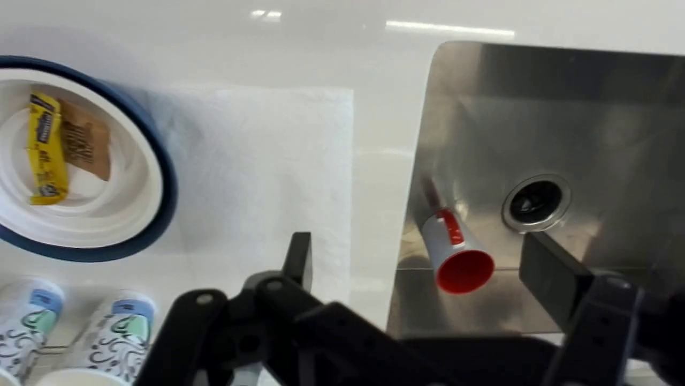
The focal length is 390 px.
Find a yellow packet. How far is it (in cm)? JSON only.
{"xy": [47, 153], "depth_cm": 32.2}
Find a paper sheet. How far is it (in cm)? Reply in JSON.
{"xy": [261, 165], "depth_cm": 38.5}
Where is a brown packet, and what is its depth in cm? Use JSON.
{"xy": [85, 141], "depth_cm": 32.3}
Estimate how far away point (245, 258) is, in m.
0.445
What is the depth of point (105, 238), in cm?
34.8
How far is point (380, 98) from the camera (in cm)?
35.7
